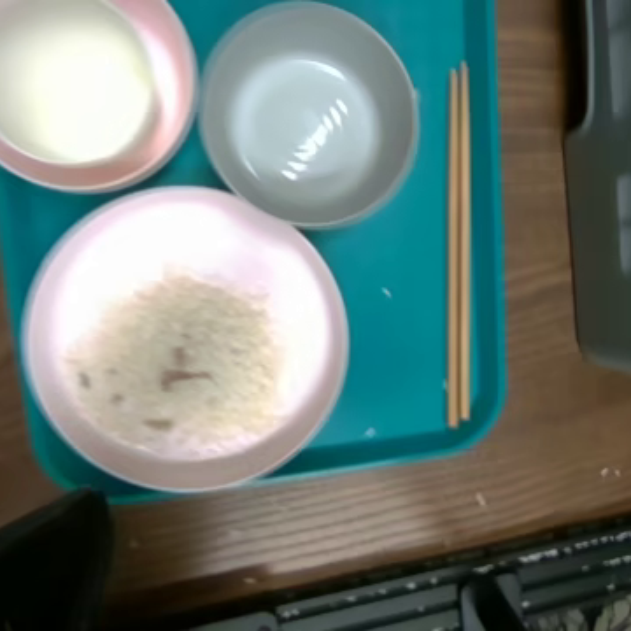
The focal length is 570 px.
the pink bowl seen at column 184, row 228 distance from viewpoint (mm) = 339
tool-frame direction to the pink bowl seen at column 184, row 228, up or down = down
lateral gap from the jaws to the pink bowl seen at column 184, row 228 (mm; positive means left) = +121
